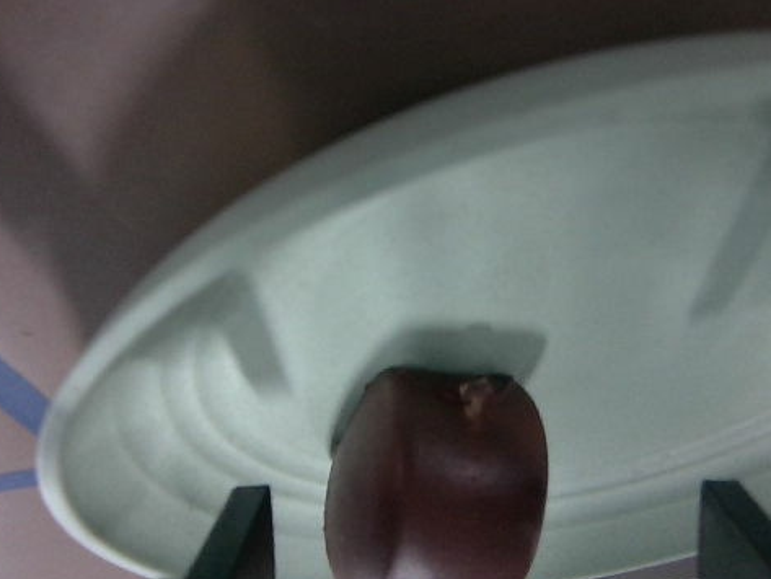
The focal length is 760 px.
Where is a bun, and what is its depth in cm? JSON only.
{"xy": [439, 493], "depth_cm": 13.6}
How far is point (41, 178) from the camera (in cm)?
10.4
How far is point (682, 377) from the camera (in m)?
0.176
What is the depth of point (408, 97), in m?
0.101
